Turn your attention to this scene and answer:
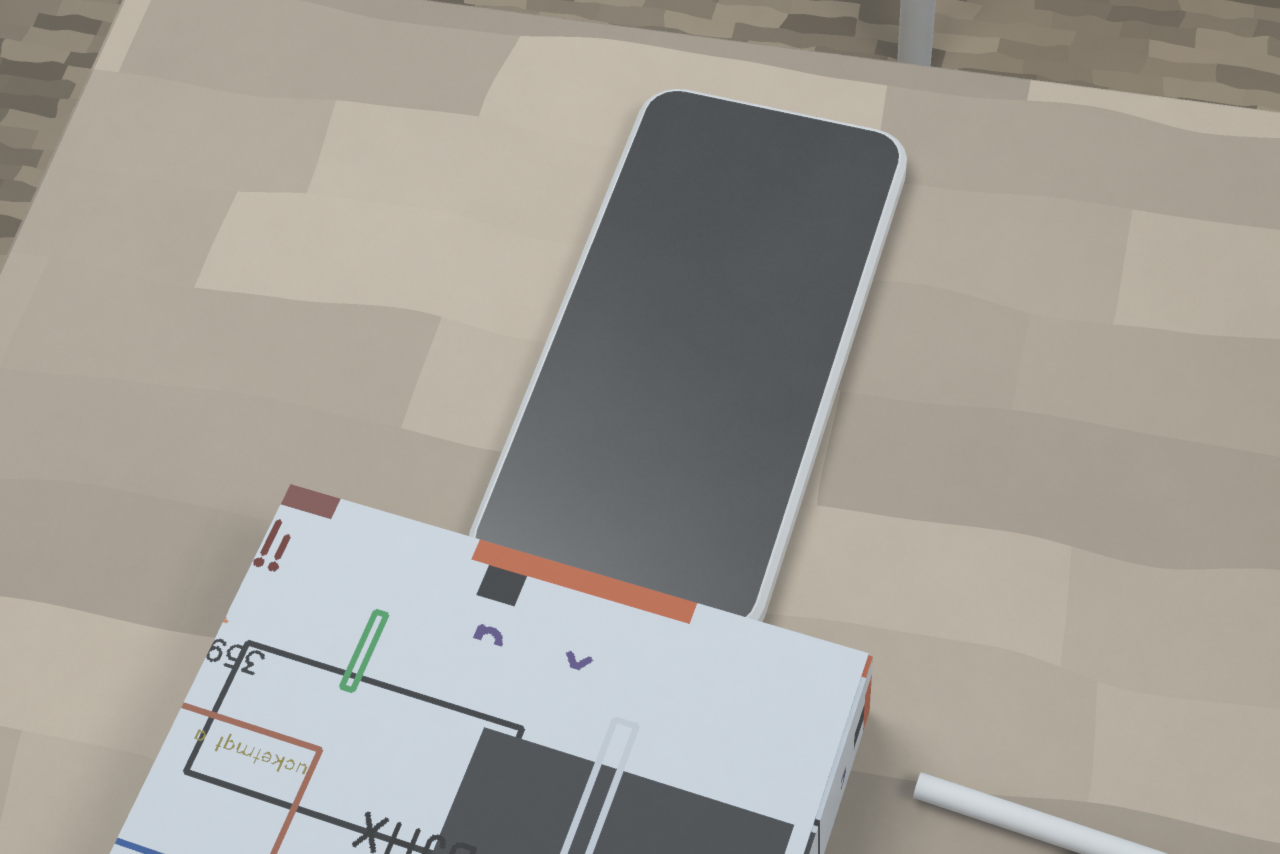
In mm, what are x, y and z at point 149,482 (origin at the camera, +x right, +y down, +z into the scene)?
(-119, 14, 501)

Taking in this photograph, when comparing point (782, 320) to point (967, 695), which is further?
point (782, 320)

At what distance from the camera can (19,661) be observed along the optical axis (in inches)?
18.88

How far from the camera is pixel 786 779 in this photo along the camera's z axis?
41.9 cm

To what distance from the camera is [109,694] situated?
47.4 cm

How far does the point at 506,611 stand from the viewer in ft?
1.45

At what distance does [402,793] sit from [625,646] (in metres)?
0.06

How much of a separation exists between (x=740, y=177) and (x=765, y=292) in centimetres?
3.6

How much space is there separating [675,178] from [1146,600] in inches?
6.24

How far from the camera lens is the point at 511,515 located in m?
0.48

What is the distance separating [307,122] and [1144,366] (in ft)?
0.75

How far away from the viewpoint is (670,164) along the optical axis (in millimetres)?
527

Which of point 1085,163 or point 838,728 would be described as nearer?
point 838,728

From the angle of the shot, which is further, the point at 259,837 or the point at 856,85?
the point at 856,85

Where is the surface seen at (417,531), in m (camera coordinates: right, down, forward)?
(-0.049, 0.023, 0.453)

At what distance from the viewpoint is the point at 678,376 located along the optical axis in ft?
1.63

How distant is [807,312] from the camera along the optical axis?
0.50m
